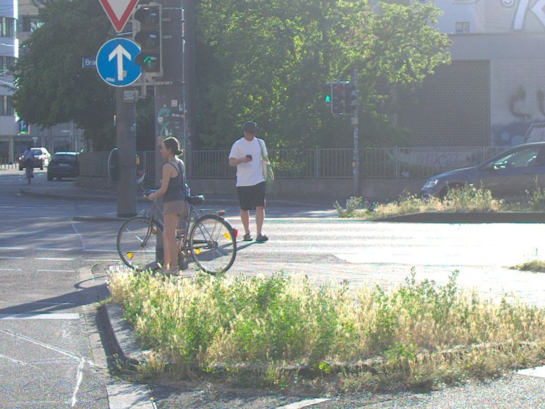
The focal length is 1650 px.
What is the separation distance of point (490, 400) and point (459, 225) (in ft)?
57.6

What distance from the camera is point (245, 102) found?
48206 millimetres

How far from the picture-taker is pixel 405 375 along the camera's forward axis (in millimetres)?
10432

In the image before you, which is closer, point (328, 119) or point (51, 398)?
point (51, 398)

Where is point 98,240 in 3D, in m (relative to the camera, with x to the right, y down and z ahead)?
(-2.61, 0.54, 24.69)

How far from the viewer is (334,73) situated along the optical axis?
46099 millimetres

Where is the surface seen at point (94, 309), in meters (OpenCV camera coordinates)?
(-1.63, 0.96, 15.12)

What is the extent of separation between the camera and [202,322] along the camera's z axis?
10.8 metres

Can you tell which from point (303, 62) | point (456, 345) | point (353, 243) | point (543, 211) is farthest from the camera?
point (303, 62)

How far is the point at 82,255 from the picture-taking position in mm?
22114

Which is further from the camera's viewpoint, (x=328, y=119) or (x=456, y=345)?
(x=328, y=119)

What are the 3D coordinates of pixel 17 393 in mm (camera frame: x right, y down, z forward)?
(-1506, 1106, 9730)

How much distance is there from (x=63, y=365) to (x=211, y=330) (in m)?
1.05

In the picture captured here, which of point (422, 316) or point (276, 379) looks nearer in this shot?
point (276, 379)

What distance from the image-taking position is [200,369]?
10404 millimetres

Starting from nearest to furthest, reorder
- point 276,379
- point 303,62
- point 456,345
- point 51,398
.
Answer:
point 51,398
point 276,379
point 456,345
point 303,62

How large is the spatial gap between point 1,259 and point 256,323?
440 inches

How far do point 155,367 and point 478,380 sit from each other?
2066 millimetres

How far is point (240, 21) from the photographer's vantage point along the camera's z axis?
155 ft

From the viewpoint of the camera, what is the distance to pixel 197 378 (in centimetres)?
1030

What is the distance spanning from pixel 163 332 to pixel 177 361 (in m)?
1.30

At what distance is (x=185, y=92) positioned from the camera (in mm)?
53361

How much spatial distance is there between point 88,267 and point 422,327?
8904 mm
